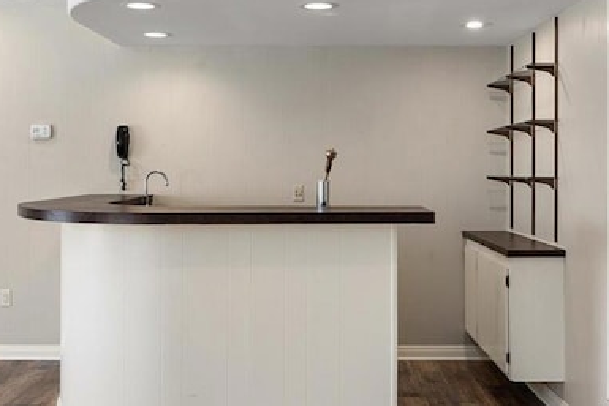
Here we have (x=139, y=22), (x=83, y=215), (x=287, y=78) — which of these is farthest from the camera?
(x=287, y=78)

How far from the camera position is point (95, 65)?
188 inches

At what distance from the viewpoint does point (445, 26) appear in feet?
13.0

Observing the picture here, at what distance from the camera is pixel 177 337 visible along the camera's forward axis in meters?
3.11

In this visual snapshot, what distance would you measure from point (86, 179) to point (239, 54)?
1435mm

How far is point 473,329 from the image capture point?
444cm

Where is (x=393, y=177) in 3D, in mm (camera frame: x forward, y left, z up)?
(4752, -637, 184)

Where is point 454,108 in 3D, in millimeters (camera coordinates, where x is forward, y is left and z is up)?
(4711, -1077, 681)

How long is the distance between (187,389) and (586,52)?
2546 mm

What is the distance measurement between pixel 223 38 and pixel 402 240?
1.89 m

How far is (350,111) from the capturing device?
15.5ft

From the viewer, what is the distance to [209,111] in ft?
15.6

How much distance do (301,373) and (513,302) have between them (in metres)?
1.29

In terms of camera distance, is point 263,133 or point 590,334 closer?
point 590,334

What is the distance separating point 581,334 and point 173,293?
205 cm

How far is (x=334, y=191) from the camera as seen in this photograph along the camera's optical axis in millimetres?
4777

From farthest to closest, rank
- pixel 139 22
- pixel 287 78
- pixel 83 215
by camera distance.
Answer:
pixel 287 78 → pixel 139 22 → pixel 83 215

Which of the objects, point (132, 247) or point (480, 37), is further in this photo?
point (480, 37)

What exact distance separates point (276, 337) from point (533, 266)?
1512mm

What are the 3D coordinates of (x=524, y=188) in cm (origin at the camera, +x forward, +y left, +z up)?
(432, -144, 9)

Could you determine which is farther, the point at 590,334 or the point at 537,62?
the point at 537,62

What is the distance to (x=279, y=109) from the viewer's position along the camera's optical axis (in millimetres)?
4735

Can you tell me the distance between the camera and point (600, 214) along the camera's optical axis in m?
3.11
